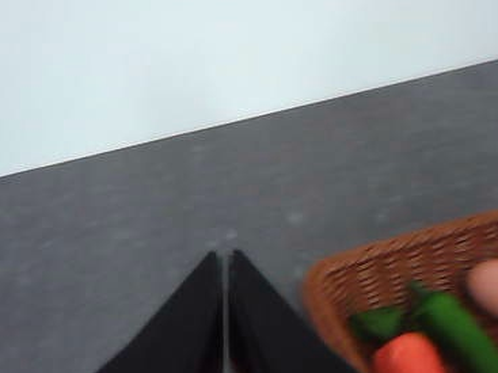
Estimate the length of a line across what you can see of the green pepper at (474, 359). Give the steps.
Physical size ≈ 2.7 cm
Opposite edges: (463, 370), (494, 343)
Size in pixels = √((494 - 463)² + (370 - 343)²) = 41 px
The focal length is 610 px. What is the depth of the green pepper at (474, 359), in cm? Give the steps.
Depth = focal length × physical size / size in pixels = 610 × 2.7 / 41 = 40.2 cm
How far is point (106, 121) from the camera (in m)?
0.750
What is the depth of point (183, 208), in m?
0.656
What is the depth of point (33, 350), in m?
0.526
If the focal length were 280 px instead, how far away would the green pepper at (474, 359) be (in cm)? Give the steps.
Depth = focal length × physical size / size in pixels = 280 × 2.7 / 41 = 18.4 cm
